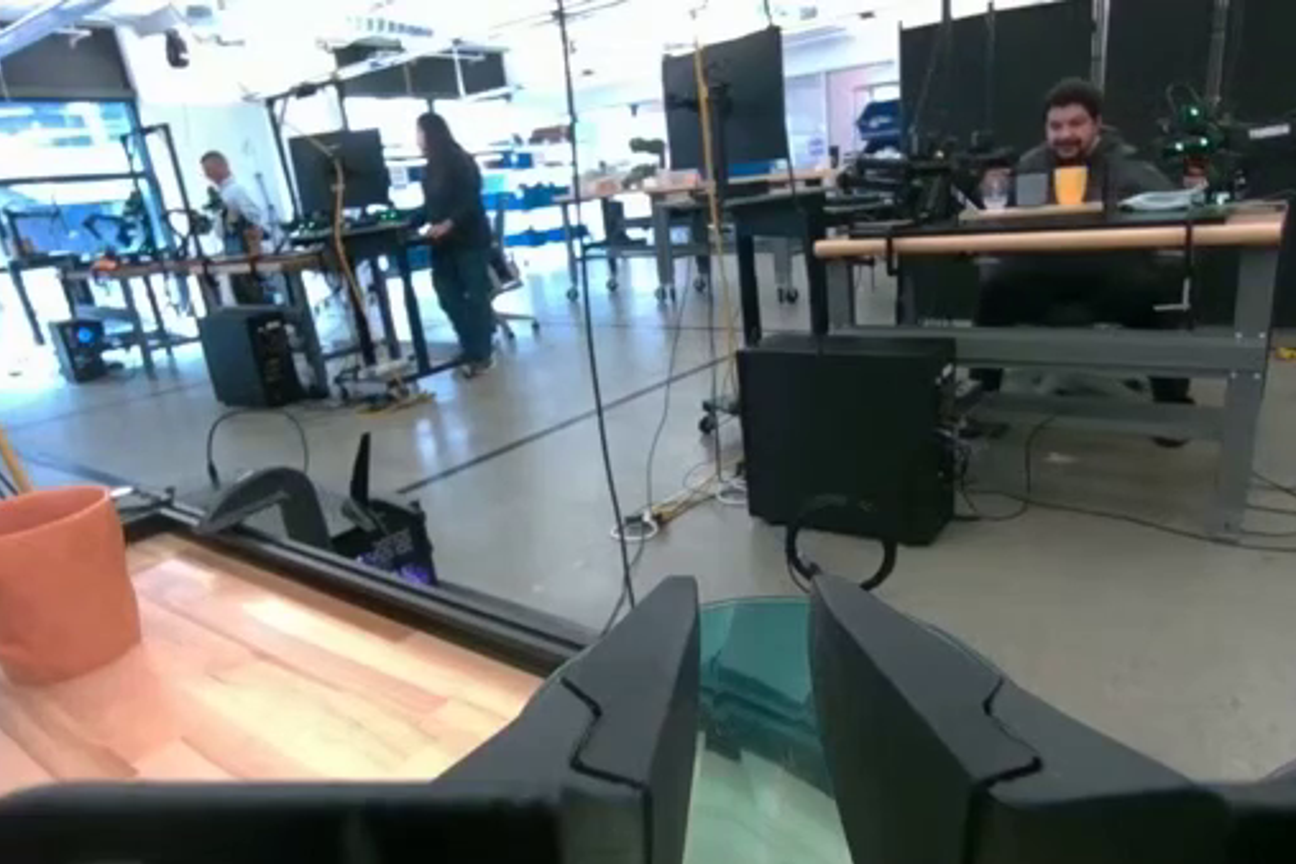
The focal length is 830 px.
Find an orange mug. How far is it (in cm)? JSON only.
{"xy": [31, 550], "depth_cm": 45.8}
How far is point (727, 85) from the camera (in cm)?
253.0
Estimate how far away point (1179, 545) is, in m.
2.384
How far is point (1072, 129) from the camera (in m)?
2.539
